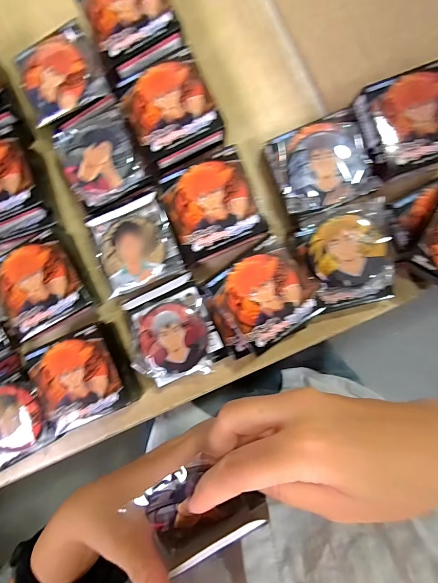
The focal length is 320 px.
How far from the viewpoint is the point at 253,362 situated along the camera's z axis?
0.917ft

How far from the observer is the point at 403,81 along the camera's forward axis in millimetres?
245

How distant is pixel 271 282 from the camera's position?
0.781 ft

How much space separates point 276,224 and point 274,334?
10.3 cm

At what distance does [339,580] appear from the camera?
19.6cm

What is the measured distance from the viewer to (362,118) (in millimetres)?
257

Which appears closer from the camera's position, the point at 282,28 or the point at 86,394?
the point at 86,394

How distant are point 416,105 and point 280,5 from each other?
0.159 m

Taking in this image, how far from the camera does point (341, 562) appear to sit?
0.669 ft

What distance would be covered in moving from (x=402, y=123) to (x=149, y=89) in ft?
0.630

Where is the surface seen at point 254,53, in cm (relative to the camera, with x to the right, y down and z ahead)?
(3.1, -21.3, 29.4)

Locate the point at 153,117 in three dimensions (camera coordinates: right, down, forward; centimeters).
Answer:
(-5.1, -13.4, 24.7)

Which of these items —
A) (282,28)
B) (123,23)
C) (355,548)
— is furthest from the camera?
(282,28)

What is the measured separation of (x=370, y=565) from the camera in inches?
7.72

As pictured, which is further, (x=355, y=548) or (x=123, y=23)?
(x=123, y=23)

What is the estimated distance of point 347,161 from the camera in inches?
9.87

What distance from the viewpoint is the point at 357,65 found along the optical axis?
0.296 m

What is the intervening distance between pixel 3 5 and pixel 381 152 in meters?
0.375

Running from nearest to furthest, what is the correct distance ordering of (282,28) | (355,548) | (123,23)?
(355,548) < (123,23) < (282,28)

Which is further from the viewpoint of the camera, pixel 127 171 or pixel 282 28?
pixel 282 28

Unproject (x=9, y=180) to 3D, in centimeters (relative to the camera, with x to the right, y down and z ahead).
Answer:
(-16.7, -8.8, 24.6)

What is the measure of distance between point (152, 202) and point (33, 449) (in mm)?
233

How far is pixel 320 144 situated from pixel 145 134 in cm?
13.6
